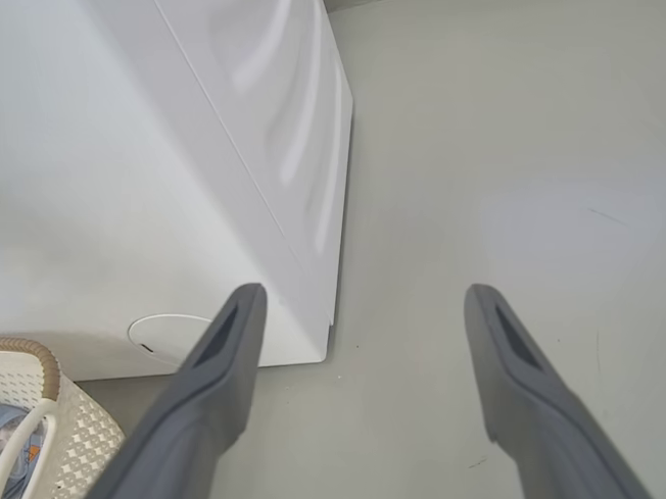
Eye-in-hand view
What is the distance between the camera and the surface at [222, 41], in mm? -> 311 mm.
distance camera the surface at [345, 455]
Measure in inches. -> 16.4 in.
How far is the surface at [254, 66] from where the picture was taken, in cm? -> 35.7 cm.
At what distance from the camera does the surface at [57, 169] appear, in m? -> 0.281 m.
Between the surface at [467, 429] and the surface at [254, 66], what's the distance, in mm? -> 319 mm.
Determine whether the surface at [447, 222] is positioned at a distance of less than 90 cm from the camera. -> Yep.
